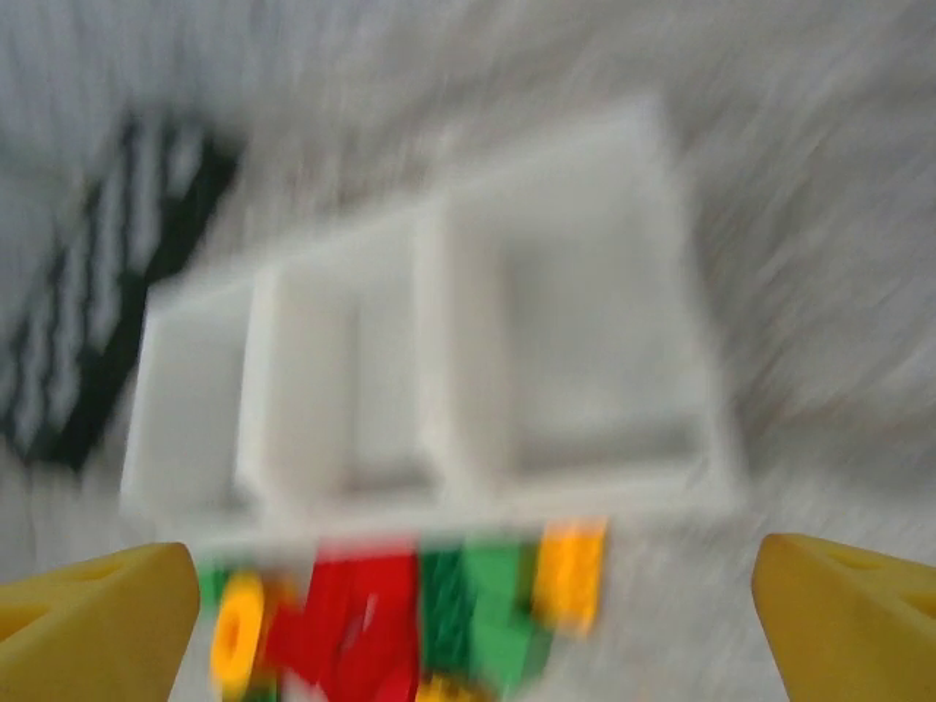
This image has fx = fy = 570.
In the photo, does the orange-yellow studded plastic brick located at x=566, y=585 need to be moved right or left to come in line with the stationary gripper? Left.
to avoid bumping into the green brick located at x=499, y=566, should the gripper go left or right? Left.
